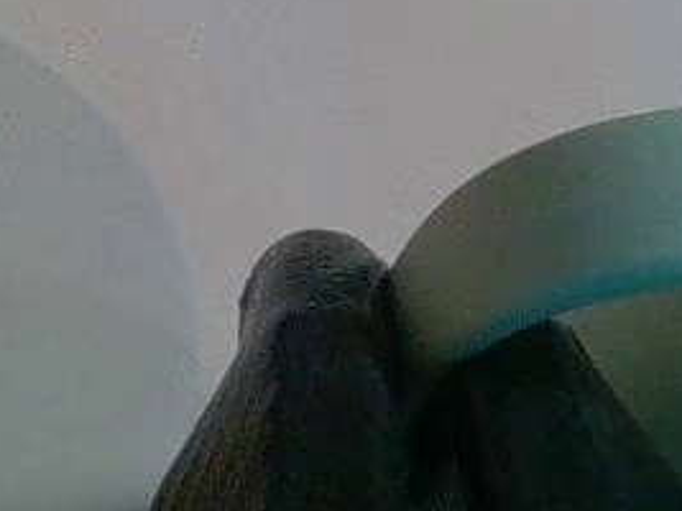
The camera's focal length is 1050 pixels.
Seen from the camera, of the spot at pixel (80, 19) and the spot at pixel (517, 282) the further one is the spot at pixel (80, 19).
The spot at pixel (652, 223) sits 2.7 in from the camera.
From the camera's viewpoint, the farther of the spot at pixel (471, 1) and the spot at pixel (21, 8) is the spot at pixel (471, 1).
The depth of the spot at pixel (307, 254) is 3.4 in.
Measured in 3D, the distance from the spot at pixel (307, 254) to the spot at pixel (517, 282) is 0.8 in.
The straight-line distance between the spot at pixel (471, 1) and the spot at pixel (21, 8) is 4.3 in.
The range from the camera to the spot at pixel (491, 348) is 2.9 in.
